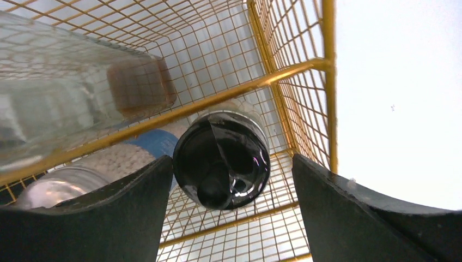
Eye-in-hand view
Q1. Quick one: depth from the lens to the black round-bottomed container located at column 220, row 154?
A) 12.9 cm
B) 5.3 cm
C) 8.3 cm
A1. A

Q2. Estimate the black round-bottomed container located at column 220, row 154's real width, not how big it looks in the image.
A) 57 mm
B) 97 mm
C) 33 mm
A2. A

